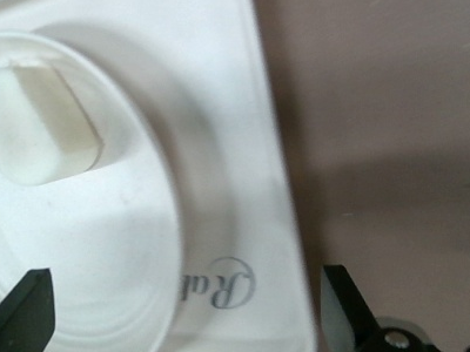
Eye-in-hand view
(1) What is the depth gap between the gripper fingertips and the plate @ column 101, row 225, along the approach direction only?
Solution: 9.1 centimeters
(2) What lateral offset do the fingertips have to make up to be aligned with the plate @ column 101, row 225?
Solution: 5.4 centimeters left
